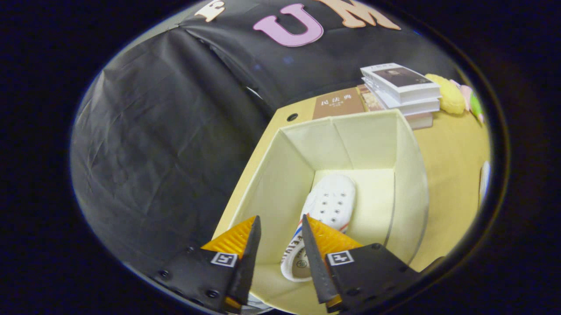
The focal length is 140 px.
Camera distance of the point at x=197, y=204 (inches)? 22.9 inches.
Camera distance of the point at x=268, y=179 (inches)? 8.3 inches.
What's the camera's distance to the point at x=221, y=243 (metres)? 0.086 metres.
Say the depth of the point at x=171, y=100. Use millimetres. 470 millimetres.
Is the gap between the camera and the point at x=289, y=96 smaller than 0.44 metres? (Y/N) N.
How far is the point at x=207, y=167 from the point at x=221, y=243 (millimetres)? 637 millimetres.
